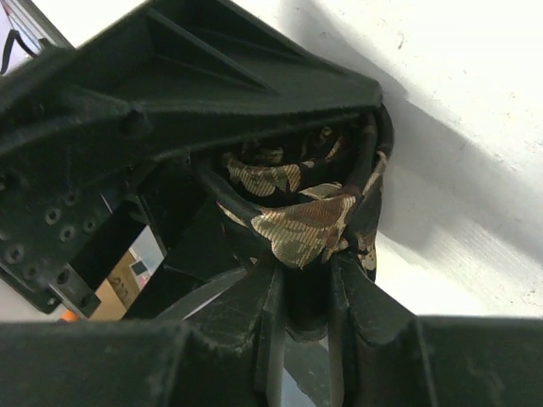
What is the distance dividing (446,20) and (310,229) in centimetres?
7.5

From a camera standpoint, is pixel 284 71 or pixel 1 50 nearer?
pixel 284 71

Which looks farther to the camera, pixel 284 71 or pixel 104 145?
pixel 284 71

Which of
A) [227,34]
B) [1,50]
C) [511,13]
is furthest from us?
[1,50]

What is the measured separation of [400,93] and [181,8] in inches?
3.26

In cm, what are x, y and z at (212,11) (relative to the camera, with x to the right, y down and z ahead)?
(-2.0, -6.8, 14.7)

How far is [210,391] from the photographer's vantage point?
47 mm

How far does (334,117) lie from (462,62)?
4.3 centimetres

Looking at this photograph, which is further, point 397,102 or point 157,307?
point 157,307

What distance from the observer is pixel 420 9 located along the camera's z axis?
12.3 centimetres

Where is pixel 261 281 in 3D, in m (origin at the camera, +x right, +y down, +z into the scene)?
(-0.002, 0.020, 0.104)

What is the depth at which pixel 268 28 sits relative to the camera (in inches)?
5.75

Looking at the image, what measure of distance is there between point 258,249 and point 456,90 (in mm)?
81

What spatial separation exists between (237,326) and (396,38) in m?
0.109

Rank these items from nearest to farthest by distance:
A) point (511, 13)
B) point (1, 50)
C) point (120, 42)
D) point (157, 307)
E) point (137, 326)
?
point (137, 326)
point (511, 13)
point (120, 42)
point (157, 307)
point (1, 50)

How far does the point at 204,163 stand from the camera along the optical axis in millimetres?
138

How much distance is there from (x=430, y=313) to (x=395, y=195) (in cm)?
6.4

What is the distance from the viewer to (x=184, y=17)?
0.487 ft

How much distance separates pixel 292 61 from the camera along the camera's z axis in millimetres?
145

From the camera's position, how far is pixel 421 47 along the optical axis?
0.128 meters

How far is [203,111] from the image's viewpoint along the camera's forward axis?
0.393 ft

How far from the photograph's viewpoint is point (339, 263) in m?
0.117

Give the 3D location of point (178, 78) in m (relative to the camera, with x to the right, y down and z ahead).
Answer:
(-0.030, -0.040, 0.136)
